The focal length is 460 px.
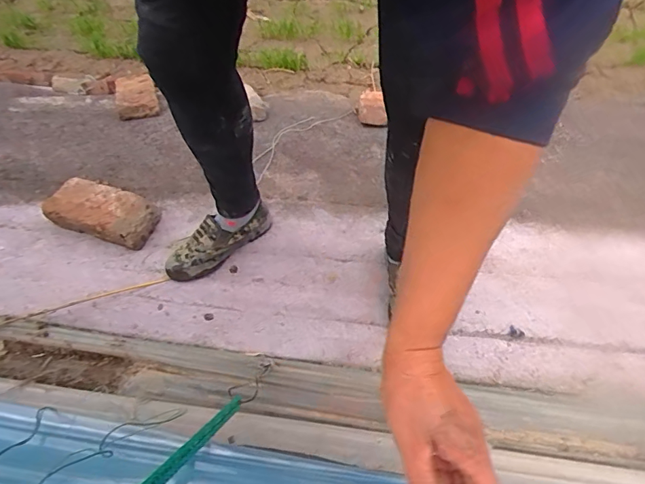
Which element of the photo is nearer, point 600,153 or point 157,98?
point 600,153

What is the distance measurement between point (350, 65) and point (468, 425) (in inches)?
63.44

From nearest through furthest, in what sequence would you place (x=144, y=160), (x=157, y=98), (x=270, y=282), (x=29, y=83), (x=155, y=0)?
(x=155, y=0) → (x=270, y=282) → (x=144, y=160) → (x=157, y=98) → (x=29, y=83)

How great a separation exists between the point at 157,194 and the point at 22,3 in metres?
1.791

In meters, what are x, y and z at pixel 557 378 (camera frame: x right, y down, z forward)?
(0.366, 0.212, 0.714)

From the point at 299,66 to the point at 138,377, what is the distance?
4.427 ft

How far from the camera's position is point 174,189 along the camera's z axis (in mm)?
1081

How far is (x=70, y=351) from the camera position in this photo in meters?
0.767

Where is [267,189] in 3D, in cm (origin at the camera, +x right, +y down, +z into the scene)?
(-12.5, -11.9, 103.9)

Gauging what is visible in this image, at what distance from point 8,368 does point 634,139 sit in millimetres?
1381

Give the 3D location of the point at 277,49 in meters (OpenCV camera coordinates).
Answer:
(-0.175, -0.747, 1.778)

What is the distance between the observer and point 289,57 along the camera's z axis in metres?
1.761

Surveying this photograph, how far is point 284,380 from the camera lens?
0.715 metres

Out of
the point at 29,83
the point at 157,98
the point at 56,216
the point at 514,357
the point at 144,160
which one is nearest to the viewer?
the point at 514,357

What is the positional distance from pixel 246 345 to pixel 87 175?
665 mm

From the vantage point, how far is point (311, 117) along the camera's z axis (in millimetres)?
1230

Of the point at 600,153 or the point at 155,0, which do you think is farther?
the point at 600,153

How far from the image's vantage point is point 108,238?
1.004 m

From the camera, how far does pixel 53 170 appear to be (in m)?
1.162

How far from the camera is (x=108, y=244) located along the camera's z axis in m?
1.009

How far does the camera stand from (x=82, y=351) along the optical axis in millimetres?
767

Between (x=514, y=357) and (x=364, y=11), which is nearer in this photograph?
(x=514, y=357)

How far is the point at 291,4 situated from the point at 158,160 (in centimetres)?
131.4
